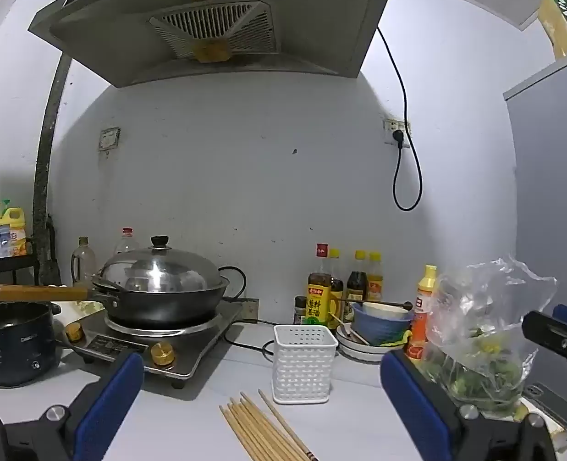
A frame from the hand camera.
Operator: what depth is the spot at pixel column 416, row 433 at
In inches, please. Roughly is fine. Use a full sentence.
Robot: In this image, the depth of the spot at pixel column 416, row 433 is roughly 3 inches.
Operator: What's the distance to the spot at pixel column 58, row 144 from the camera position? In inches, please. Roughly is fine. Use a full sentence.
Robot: In camera coordinates, the spot at pixel column 58, row 144 has a depth of 35 inches.
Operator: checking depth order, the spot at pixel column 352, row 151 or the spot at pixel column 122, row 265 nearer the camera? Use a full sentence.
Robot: Between the spot at pixel column 352, row 151 and the spot at pixel column 122, row 265, the one that comes first in depth is the spot at pixel column 122, row 265.
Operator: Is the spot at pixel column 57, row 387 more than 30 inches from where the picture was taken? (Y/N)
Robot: N.
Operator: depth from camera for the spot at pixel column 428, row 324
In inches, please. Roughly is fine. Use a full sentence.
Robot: The z-distance from the camera to the spot at pixel column 428, row 324 is 18 inches.
